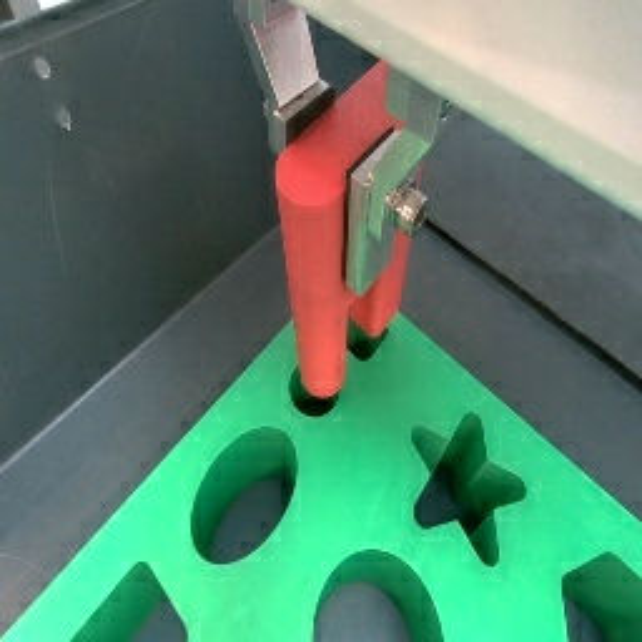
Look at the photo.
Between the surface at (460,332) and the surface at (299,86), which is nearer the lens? The surface at (299,86)
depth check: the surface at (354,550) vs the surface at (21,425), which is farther The surface at (21,425)
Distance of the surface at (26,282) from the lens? 214 millimeters
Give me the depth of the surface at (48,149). 204 millimeters
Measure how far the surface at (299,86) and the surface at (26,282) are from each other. 183 millimeters
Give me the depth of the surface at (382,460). 190 millimeters
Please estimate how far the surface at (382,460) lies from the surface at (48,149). 210 millimeters
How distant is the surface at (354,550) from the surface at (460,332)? 165 millimeters
